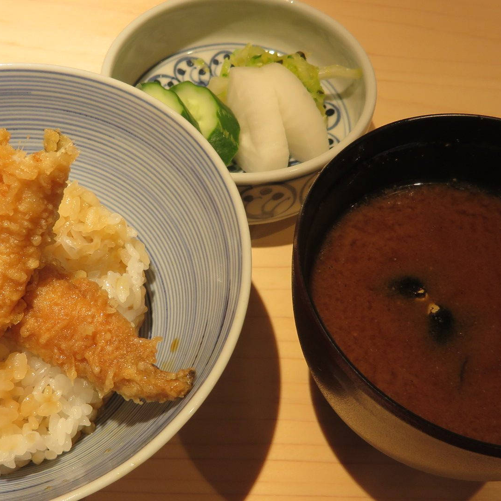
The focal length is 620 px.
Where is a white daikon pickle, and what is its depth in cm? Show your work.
Position in the image: (257, 119)
Edges: (247, 67), (268, 170)
Apparent size = √((268 − 247)² + (170 − 67)²) = 105 px
Physical size ≈ 4.1 cm
Distance from the camera = focal length × physical size / apparent size = 620 × 4.1 / 105 = 24.2 cm
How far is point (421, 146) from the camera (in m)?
0.183
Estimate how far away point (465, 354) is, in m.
0.161
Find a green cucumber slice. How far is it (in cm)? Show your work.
Position in the image: (211, 118)
Edges: (184, 82), (236, 152)
Apparent size = √((236 − 184)² + (152 − 82)²) = 87 px
Physical size ≈ 3.3 cm
Distance from the camera = focal length × physical size / apparent size = 620 × 3.3 / 87 = 23.5 cm
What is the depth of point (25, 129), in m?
0.210
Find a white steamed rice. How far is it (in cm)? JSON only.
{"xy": [31, 385], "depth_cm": 18.5}
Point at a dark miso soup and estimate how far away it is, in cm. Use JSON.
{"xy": [473, 315], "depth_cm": 16.8}
